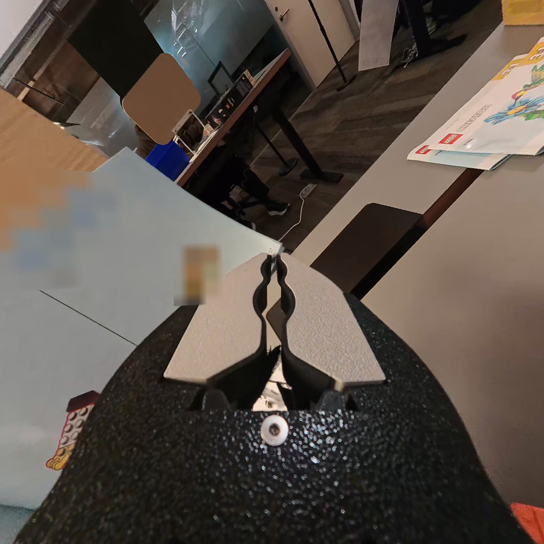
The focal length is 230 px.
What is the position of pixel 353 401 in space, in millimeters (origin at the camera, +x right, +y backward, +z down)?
(21, -59, 33)

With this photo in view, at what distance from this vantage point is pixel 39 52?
7.785 ft

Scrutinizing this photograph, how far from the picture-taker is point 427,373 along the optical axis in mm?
66

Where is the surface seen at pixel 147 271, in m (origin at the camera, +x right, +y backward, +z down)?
(-0.075, -0.137, 0.000)

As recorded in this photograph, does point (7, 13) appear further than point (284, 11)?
No

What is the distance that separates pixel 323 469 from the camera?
0.144 ft

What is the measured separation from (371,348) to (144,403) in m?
0.066

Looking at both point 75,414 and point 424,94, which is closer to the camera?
point 75,414

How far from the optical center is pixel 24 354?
10.9cm

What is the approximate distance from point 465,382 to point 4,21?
4029mm

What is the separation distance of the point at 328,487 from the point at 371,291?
0.267 metres

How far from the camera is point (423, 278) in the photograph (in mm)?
252

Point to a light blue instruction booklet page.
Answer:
(132, 235)

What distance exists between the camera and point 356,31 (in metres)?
3.281

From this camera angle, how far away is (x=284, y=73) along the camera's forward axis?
3222 millimetres

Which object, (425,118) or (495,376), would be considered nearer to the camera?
(495,376)

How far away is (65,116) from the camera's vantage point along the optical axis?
2698mm

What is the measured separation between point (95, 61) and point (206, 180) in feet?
2.022
